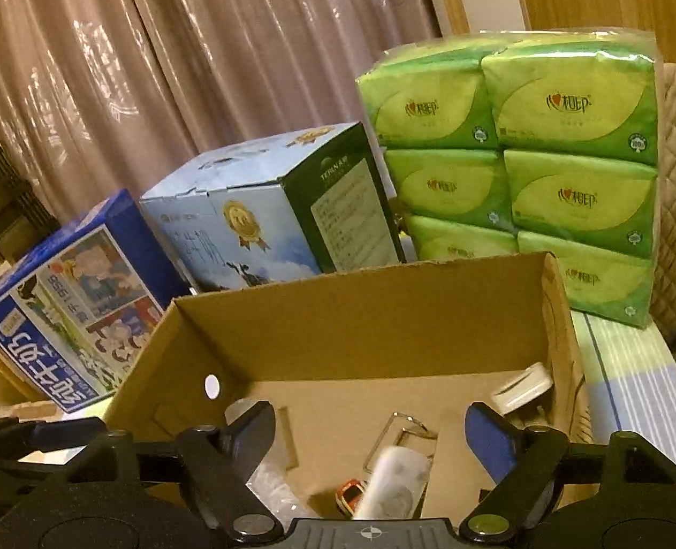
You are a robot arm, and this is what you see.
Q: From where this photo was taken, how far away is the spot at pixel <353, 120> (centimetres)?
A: 121.7 centimetres
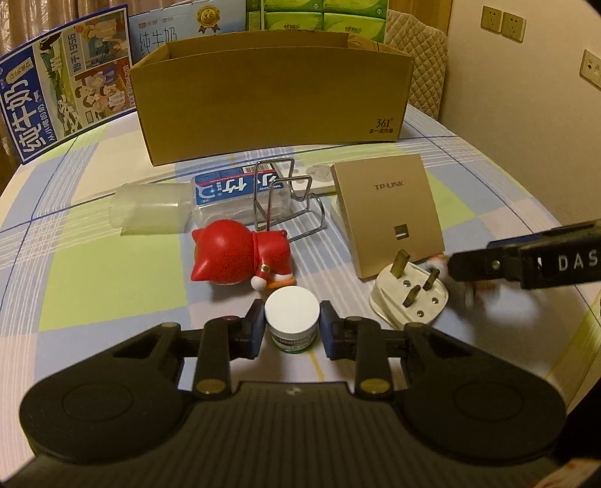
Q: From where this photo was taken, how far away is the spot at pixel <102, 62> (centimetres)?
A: 33.3 centimetres
